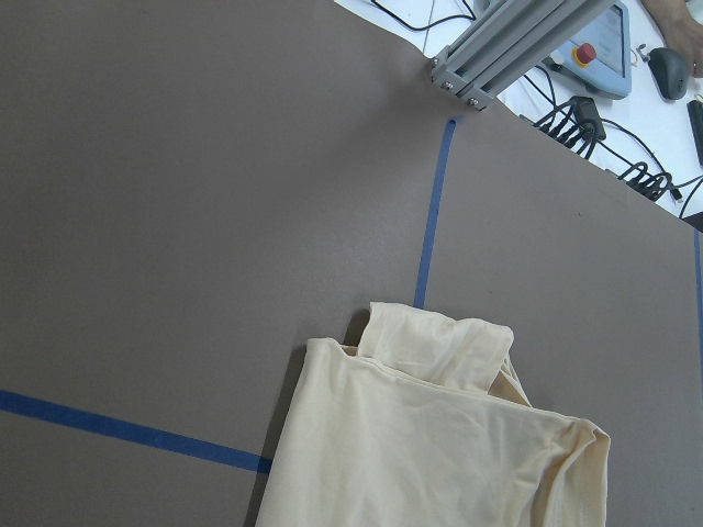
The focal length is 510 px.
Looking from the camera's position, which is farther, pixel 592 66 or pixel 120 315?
pixel 592 66

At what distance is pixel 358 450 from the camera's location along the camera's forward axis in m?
0.353

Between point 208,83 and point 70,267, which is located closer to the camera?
point 70,267

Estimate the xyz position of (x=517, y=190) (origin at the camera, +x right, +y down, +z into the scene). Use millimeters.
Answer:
(168, -77, 519)

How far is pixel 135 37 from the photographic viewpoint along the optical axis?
1.209ft

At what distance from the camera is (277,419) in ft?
1.119

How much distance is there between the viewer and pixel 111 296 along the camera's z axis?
31.3 cm

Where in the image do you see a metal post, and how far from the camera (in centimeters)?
(516, 49), 45.6 centimeters

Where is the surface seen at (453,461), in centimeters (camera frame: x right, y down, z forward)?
(7.8, 15.0, 39.3)

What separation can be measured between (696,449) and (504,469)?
0.901 ft

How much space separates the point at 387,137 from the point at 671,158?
0.700m

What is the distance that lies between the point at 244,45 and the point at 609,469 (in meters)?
0.493

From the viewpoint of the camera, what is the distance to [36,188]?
31.0 cm

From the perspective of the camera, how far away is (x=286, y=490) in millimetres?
318

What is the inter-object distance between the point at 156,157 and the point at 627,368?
486 millimetres

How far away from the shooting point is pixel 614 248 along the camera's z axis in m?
0.569

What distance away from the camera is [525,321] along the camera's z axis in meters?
0.475

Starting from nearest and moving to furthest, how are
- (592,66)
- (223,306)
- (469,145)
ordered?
(223,306) < (469,145) < (592,66)
